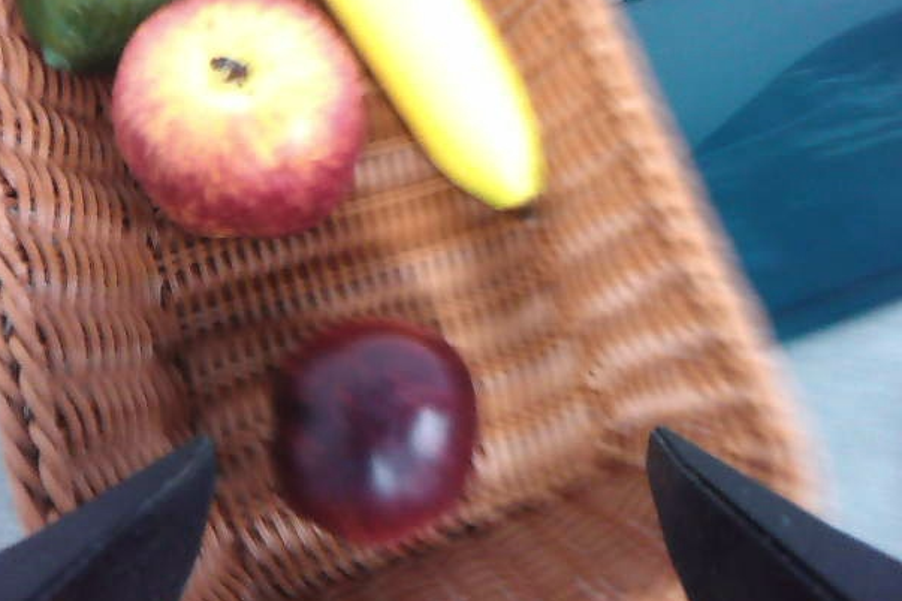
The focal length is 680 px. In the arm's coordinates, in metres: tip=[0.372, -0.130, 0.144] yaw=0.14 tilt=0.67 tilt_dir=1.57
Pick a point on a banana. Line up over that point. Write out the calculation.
Banana: at (416, 56)
Spot straight below the gripper: (418, 465)
Offset right in the picture ≈ 0.001 m
Offset up in the picture ≈ 0.126 m
Picture right, in the arm's axes = (cos(yaw), sin(yaw)) = (cos(0.14), sin(0.14)) = (0.990, 0.140)
Picture up, in the arm's axes = (-sin(yaw), cos(yaw)) = (-0.140, 0.990)
Move = offset right × picture right + offset up × picture up = 0.001 × (0.990, 0.140) + 0.126 × (-0.140, 0.990) = (-0.017, 0.125) m
Target = tip + move = (0.372, -0.130) + (-0.017, 0.125) = (0.355, -0.005) m
Distance to move = √((-0.017)² + 0.125²) = 0.126 m
Already lined up (within 0.02 m)? 0.126 ≥ 0.02, so no
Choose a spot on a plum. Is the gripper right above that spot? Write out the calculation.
Plum: at (376, 429)
Spot straight below the gripper: (418, 465)
Offset right in the picture ≈ -0.010 m
Offset up in the picture ≈ 0.008 m
Picture right, in the arm's axes = (cos(yaw), sin(yaw)) = (cos(0.14), sin(0.14)) = (0.990, 0.140)
Picture up, in the arm's axes = (-sin(yaw), cos(yaw)) = (-0.140, 0.990)
Move = offset right × picture right + offset up × picture up = -0.010 × (0.990, 0.140) + 0.008 × (-0.140, 0.990) = (-0.011, 0.007) m
Target = tip + move = (0.372, -0.130) + (-0.011, 0.007) = (0.361, -0.123) m
Distance to move = √((-0.011)² + 0.007²) = 0.013 m
Lined up (within 0.02 m)? 0.013 < 0.02, so yes
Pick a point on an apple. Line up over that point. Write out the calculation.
Apple: at (237, 108)
Spot straight below the gripper: (418, 465)
Offset right in the picture ≈ -0.047 m
Offset up in the picture ≈ 0.087 m
Picture right, in the arm's axes = (cos(yaw), sin(yaw)) = (cos(0.14), sin(0.14)) = (0.990, 0.140)
Picture up, in the arm's axes = (-sin(yaw), cos(yaw)) = (-0.140, 0.990)
Move = offset right × picture right + offset up × picture up = -0.047 × (0.990, 0.140) + 0.087 × (-0.140, 0.990) = (-0.059, 0.080) m
Target = tip + move = (0.372, -0.130) + (-0.059, 0.080) = (0.313, -0.050) m
Distance to move = √((-0.059)² + 0.080²) = 0.099 m
Already lined up (within 0.02 m)? 0.099 ≥ 0.02, so no
